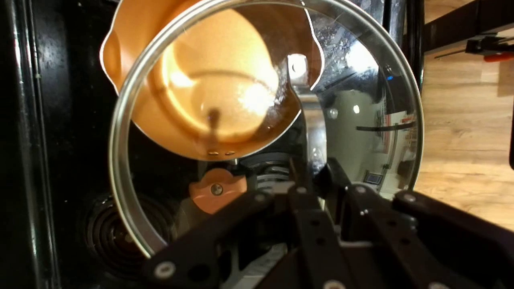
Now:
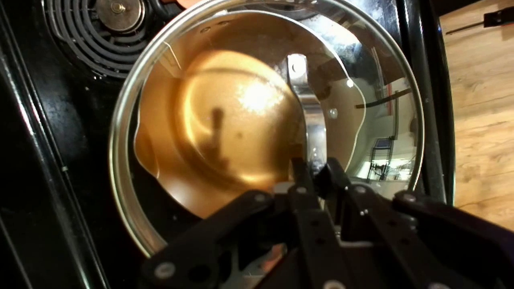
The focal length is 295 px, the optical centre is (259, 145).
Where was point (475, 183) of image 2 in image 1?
hidden
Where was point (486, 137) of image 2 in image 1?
[462, 184]
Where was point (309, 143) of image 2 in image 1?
moved
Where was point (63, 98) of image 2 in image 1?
[55, 8]
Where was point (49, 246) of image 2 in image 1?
[1, 143]
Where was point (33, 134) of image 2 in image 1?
[16, 33]
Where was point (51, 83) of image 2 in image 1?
out of view
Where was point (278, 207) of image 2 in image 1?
on the gripper
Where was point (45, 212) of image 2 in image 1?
[7, 110]
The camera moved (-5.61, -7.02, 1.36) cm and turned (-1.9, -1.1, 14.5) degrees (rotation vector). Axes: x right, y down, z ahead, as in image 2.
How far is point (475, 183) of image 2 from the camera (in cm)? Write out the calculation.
Same point in image 1: hidden, so can't triangulate
Estimated depth ~ 142.2 cm
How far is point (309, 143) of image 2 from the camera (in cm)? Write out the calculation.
Same point in image 1: it moved, so can't triangulate
Estimated depth ~ 16.5 cm
